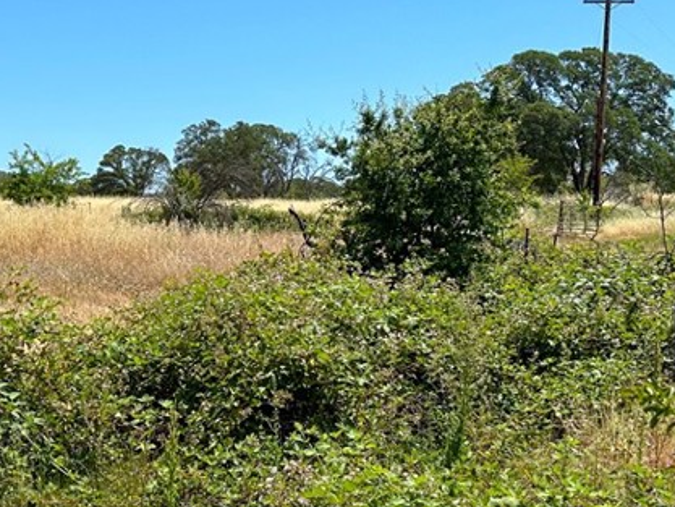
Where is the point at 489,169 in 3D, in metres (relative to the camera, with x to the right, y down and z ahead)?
(1.64, -0.91, 10.87)

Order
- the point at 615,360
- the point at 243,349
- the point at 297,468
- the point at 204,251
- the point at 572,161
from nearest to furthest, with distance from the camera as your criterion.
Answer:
1. the point at 297,468
2. the point at 243,349
3. the point at 615,360
4. the point at 204,251
5. the point at 572,161

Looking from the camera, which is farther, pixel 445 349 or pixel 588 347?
pixel 588 347

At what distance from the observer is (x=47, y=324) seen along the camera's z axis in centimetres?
523

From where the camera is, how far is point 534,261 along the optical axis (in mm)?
10685

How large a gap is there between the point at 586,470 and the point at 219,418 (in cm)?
185

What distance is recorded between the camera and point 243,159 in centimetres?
4628

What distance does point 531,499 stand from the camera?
342 centimetres

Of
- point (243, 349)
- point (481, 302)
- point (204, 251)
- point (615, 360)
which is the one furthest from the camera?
point (204, 251)

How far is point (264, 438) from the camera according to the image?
4798mm

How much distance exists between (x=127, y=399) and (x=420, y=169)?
6.66 meters

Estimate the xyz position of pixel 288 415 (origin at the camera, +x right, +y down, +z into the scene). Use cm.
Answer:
(-28, 94, 525)

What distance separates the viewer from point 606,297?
841 centimetres

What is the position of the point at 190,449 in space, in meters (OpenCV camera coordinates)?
(-0.68, 0.91, 4.14)

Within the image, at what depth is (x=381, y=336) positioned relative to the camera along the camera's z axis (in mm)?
6061

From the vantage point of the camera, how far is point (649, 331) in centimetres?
758

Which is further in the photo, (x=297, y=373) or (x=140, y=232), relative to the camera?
(x=140, y=232)

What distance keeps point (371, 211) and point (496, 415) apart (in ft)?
17.6

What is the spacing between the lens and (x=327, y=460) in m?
3.86

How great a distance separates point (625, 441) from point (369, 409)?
53.8 inches

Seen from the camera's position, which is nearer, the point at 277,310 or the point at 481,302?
the point at 277,310

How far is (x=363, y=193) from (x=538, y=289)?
315cm

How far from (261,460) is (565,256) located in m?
6.96
